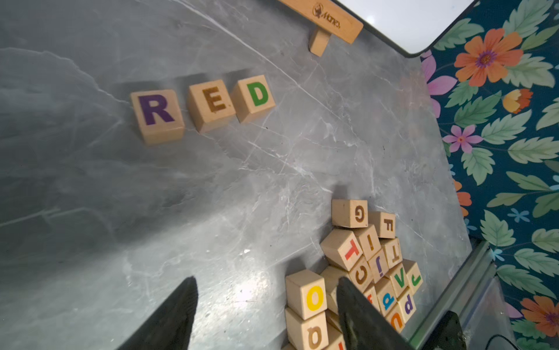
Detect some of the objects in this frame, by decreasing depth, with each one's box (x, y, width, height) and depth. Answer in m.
- wooden letter block: [402, 259, 21, 36], 0.264 m
- wooden letter block: [398, 288, 18, 35], 0.250 m
- wooden letter block: [309, 27, 22, 30], 0.248 m
- wooden letter block: [385, 263, 24, 34], 0.247 m
- wooden letter block: [379, 238, 24, 31], 0.246 m
- wooden letter block: [368, 211, 28, 28], 0.243 m
- wooden letter block: [368, 249, 21, 35], 0.233 m
- wooden letter block: [353, 225, 28, 36], 0.228 m
- wooden letter block: [331, 199, 38, 29], 0.220 m
- wooden letter block: [321, 266, 29, 48], 0.217 m
- wooden letter block: [320, 229, 42, 42], 0.209 m
- wooden letter block: [286, 270, 41, 50], 0.183 m
- wooden letter block: [285, 307, 43, 43], 0.181 m
- wooden letter block: [231, 75, 45, 48], 0.179 m
- wooden letter block: [187, 80, 49, 53], 0.160 m
- wooden letter block: [130, 90, 55, 55], 0.142 m

